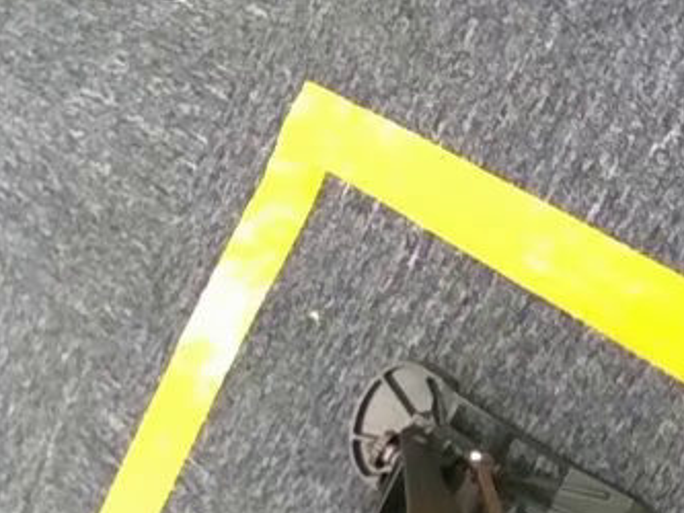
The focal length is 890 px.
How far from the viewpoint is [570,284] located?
24.10 inches

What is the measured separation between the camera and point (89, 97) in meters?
0.868

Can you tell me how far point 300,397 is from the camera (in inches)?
28.40

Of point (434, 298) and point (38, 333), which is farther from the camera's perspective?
point (38, 333)

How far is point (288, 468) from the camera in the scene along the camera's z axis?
72.5 centimetres

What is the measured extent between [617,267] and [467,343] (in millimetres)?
118

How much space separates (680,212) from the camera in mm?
578

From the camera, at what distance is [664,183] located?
0.583 metres

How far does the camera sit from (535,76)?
632 mm

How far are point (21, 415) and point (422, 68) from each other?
539 mm

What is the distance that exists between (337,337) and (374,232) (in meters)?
0.088

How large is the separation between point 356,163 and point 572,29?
0.192 m

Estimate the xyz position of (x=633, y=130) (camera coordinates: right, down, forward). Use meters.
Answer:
(0.193, -0.085, 0.595)

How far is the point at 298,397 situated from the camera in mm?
723

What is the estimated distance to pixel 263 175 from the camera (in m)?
0.750

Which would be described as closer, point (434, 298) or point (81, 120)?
point (434, 298)

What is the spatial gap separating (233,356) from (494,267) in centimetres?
24.6

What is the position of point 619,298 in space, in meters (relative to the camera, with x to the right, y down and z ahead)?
(0.181, 0.026, 0.594)

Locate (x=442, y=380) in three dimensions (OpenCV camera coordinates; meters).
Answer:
(0.070, 0.087, 0.643)

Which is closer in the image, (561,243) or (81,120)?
(561,243)

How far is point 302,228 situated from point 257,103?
0.120 meters
